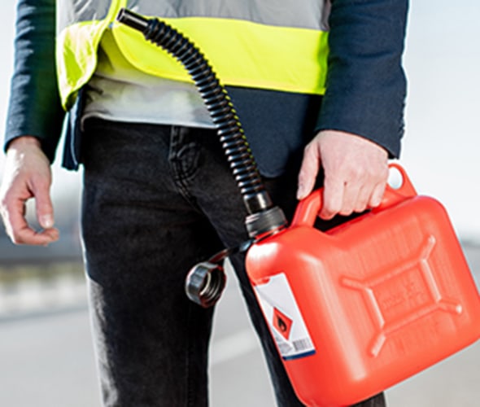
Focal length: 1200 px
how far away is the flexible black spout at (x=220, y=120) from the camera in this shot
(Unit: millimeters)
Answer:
1384
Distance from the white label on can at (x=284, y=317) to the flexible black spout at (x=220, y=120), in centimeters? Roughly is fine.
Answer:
24
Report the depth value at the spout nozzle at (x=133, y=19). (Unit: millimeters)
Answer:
1386
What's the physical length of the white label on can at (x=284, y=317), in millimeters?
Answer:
93
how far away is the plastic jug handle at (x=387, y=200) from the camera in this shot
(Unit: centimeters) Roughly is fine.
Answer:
142
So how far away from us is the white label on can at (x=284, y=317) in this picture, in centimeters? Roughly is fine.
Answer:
134
